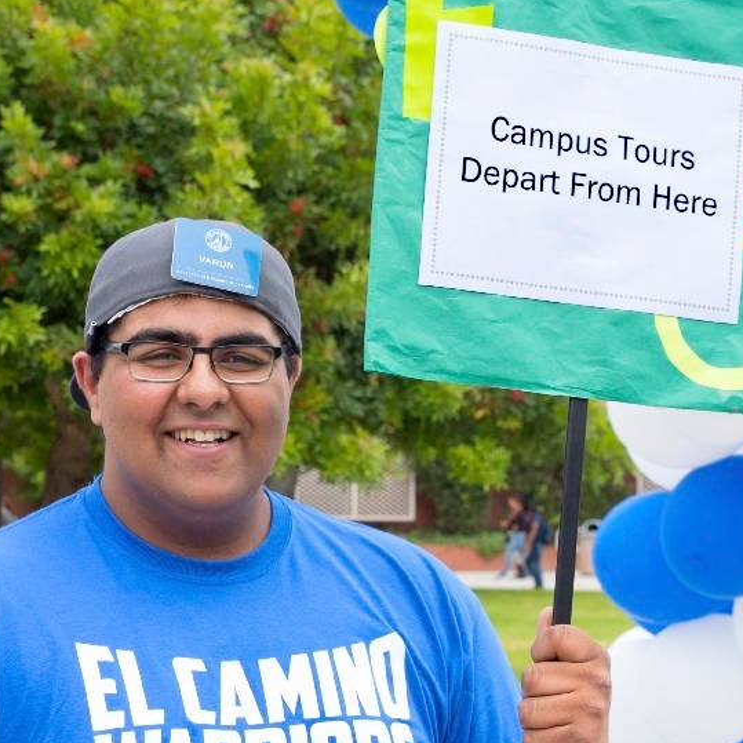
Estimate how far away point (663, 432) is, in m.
4.301
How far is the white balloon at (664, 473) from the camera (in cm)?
457.4
